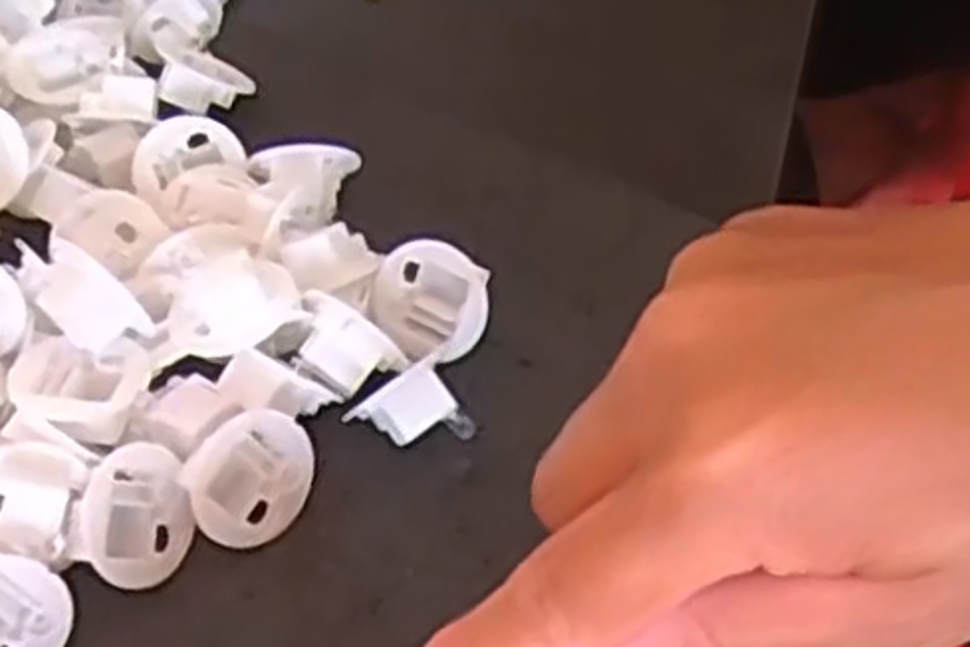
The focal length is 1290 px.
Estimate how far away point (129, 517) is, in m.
0.301
